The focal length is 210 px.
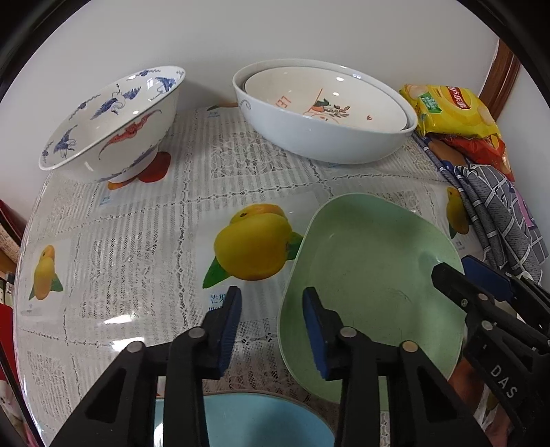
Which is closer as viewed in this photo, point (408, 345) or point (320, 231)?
point (408, 345)

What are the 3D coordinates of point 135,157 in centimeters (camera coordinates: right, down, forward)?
(-11.9, -7.1, 14.7)

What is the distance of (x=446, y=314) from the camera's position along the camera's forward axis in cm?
13.0

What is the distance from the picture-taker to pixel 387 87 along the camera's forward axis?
187 millimetres

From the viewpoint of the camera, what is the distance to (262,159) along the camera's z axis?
0.651 feet

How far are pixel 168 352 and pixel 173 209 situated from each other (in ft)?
0.422

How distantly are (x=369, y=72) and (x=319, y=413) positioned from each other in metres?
0.439

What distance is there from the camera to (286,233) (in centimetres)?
15.2

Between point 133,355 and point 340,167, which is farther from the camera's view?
point 340,167

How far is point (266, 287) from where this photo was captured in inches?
5.55

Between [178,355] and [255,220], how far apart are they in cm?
11.1

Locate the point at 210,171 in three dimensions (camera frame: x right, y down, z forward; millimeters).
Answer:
(-58, -65, 189)

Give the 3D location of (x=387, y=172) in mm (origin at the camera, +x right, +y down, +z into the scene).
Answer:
(128, -73, 200)

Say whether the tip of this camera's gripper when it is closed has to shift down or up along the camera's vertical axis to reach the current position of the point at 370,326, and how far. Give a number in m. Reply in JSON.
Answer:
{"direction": "down", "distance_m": 0.027}

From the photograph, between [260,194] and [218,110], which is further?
[218,110]

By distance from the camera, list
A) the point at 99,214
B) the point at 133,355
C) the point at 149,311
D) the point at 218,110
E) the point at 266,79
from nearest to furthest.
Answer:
the point at 133,355
the point at 149,311
the point at 99,214
the point at 266,79
the point at 218,110

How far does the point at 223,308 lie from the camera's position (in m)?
0.092

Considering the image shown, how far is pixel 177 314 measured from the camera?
0.128 m

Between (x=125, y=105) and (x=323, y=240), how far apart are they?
296 millimetres

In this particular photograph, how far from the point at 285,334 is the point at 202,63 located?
1.055 feet

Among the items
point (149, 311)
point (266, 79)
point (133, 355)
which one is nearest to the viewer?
point (133, 355)

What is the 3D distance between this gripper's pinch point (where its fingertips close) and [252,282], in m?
0.018

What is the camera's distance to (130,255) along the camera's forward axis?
0.480ft

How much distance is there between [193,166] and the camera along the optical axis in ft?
0.630

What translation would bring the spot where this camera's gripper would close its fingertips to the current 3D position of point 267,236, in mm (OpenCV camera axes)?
(-3, -37, 21)

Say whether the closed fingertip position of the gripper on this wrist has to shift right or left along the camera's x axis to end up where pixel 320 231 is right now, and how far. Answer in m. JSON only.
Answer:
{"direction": "right", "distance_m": 0.033}

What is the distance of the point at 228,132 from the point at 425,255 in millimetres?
240
